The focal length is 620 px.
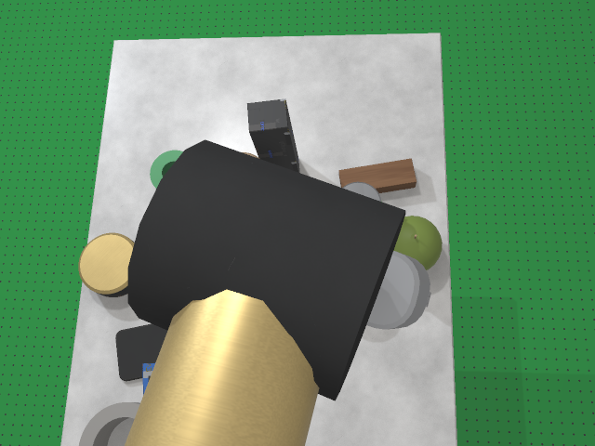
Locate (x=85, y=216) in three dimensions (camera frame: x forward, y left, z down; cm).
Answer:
(183.5, 63.1, -2.1)

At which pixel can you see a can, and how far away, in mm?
(106,264), 827 mm

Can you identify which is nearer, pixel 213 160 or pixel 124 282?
pixel 213 160

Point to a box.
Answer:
[273, 133]

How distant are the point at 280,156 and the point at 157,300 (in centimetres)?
50.2

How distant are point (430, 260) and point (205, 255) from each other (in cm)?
53.5

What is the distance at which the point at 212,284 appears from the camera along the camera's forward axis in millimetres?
283

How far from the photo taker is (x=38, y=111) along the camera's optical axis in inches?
76.85

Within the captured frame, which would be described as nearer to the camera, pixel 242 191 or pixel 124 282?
pixel 242 191

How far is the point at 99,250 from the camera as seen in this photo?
83.3 cm

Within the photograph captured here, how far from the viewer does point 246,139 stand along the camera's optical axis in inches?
35.44

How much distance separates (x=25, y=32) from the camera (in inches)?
80.41

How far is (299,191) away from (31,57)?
2.00 meters

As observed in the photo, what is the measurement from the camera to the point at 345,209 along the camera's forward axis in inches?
11.43

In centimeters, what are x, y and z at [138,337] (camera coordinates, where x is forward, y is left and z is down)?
(82.2, 21.3, 15.3)

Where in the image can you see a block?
[382,176]

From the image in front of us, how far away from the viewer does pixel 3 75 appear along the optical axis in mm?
2001

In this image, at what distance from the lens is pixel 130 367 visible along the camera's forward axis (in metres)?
0.81

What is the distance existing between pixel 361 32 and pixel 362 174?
121.6 cm

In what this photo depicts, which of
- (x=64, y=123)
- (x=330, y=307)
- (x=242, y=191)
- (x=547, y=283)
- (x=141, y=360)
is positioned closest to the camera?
(x=330, y=307)
